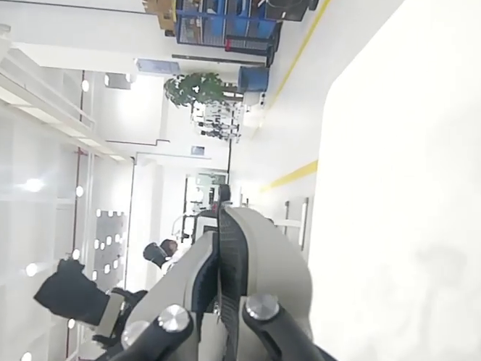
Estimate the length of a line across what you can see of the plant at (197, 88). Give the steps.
Physical size ≈ 105.4 cm
Opposite edges: (165, 93), (225, 85)
Size in pixels = √((225 − 165)² + (93 − 85)²) = 61 px
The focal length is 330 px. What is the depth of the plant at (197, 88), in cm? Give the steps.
Depth = focal length × physical size ÷ size in pixels = 330 × 105.4 ÷ 61 = 570.2 cm
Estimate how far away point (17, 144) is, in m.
5.668
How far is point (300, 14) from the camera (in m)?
3.293
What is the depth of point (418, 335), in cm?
31.6
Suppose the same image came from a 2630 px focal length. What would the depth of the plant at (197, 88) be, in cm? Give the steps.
Depth = focal length × physical size ÷ size in pixels = 2630 × 105.4 ÷ 61 = 4544.3 cm
